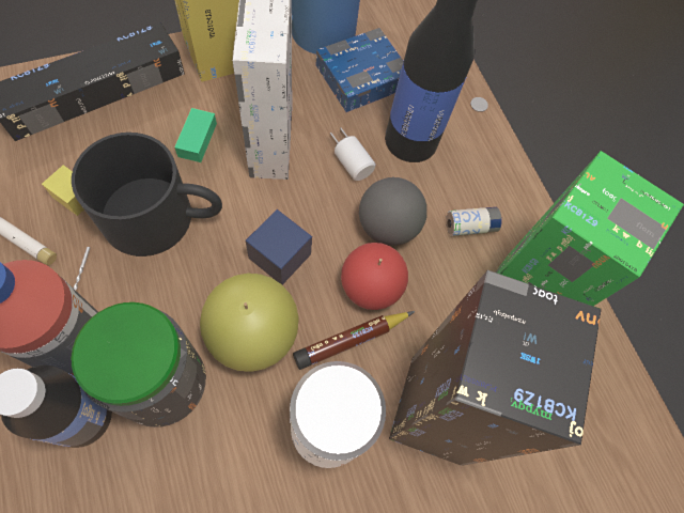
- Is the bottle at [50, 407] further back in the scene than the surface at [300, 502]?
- no
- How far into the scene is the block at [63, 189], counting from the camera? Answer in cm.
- roughly 52.7 cm
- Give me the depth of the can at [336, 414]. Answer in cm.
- roughly 37.1 cm
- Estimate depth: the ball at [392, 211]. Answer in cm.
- roughly 50.5 cm
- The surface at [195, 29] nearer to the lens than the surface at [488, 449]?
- no
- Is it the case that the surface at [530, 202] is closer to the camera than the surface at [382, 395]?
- no
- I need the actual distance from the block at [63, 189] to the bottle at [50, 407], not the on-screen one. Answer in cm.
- roughly 23.4 cm
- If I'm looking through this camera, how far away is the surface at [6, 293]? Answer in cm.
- roughly 35.9 cm
